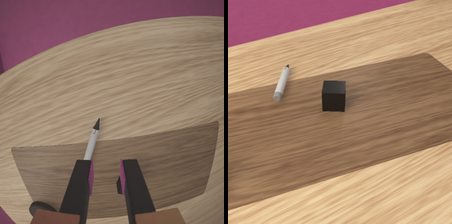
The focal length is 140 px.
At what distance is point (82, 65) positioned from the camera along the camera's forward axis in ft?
0.825

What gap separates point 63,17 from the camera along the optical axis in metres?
0.990

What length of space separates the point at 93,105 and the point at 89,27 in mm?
1046

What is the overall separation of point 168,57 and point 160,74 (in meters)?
0.042

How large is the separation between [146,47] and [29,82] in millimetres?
246

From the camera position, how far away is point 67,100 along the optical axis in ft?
0.860

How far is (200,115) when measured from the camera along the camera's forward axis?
0.948 feet

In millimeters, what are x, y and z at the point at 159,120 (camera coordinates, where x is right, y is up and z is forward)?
(99, -18, 283)

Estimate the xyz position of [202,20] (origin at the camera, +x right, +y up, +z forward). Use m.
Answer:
(0.224, 0.224, 0.244)

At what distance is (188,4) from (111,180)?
167.8cm

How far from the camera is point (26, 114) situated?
0.857ft

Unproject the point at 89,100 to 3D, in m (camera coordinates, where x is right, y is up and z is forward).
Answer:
(-0.043, 0.022, 0.265)

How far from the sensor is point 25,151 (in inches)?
10.85

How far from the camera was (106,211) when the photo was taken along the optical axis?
325 mm

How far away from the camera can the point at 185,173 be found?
1.040 ft

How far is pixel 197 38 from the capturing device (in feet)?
0.831
